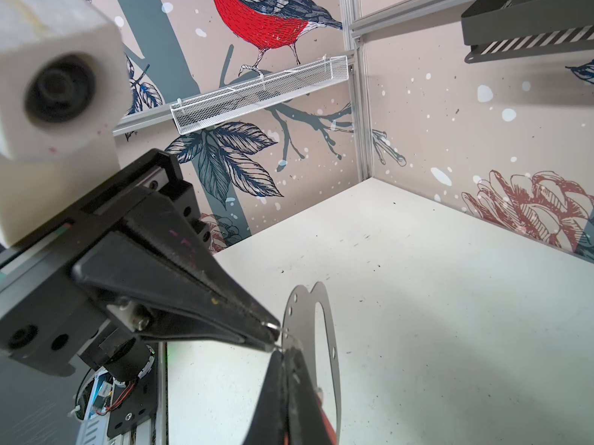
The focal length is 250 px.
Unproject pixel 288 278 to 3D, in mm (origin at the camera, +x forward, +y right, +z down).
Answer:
(569, -21, 117)

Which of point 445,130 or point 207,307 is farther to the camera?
point 445,130

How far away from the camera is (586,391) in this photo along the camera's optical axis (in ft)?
1.025

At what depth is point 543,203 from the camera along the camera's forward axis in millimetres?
509

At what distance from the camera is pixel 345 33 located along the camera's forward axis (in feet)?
2.370

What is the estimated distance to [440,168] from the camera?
67.7cm

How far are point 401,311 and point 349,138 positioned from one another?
58.4 cm

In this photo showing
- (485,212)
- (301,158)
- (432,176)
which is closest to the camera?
(485,212)

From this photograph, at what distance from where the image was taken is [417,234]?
59.5 cm

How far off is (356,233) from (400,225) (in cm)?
10.8

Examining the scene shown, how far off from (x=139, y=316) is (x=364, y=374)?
35.0cm

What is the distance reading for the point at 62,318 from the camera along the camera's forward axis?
94 millimetres

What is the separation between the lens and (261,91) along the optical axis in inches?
25.43

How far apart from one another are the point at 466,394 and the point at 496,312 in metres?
0.144

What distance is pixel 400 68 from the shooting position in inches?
25.94

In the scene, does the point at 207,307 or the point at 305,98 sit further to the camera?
the point at 305,98

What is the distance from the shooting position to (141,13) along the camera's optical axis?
1.724 ft

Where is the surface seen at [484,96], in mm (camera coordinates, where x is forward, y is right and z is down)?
(526, 381, -241)

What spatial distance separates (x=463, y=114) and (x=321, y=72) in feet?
1.184

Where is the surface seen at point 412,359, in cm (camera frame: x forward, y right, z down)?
(38.0, 16.7, 18.7)

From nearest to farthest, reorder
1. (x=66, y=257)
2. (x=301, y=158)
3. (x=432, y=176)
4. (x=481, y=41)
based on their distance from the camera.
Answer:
(x=66, y=257), (x=481, y=41), (x=432, y=176), (x=301, y=158)

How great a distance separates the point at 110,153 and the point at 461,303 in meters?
0.506

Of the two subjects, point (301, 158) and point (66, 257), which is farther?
point (301, 158)
